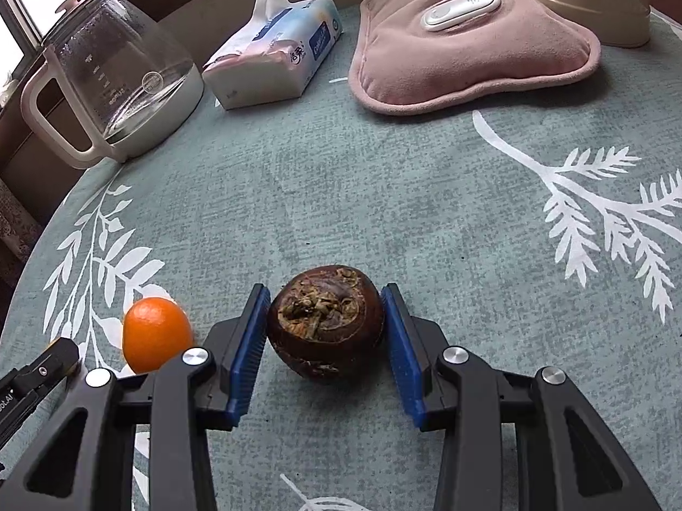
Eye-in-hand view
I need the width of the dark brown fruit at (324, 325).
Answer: Just about 3.9 centimetres.
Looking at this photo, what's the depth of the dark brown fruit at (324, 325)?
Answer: That's 9.8 centimetres.
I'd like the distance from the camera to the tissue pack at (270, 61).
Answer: Its depth is about 23.9 centimetres.
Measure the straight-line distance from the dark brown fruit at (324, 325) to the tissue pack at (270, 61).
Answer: Somewhere around 21.1 centimetres.
